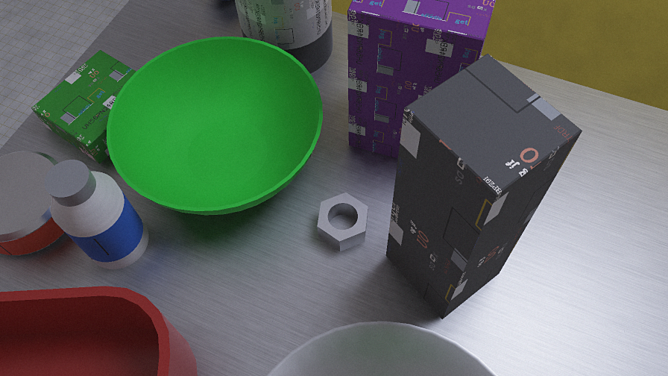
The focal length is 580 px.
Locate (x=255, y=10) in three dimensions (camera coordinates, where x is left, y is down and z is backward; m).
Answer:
(0.067, -0.152, -0.497)

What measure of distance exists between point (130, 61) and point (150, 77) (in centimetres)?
9.2

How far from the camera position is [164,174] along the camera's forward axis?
1.638 ft

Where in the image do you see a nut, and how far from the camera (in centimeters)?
(342, 208), 48.1 centimeters

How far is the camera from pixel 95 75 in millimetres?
536

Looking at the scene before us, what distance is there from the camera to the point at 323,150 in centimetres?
52.3

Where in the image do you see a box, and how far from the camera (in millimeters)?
[471,179], 286 millimeters

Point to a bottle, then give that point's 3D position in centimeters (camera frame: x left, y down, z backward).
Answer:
(95, 214), at (16.7, 1.9, -40.8)

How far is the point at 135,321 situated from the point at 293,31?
0.901 ft

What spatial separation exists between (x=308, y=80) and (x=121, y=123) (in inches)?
6.33

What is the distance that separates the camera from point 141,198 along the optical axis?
50.3 cm

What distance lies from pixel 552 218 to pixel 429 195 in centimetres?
19.4

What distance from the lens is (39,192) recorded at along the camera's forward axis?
0.468 metres

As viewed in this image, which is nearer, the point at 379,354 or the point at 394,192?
the point at 394,192

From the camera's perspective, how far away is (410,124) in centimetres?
30.7

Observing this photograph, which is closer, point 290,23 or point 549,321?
point 549,321

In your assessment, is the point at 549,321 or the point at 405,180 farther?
the point at 549,321

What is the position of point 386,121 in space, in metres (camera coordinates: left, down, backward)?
(-0.043, -0.054, -0.476)

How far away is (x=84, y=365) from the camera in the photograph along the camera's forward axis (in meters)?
0.430

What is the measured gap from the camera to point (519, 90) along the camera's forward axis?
12.03 inches
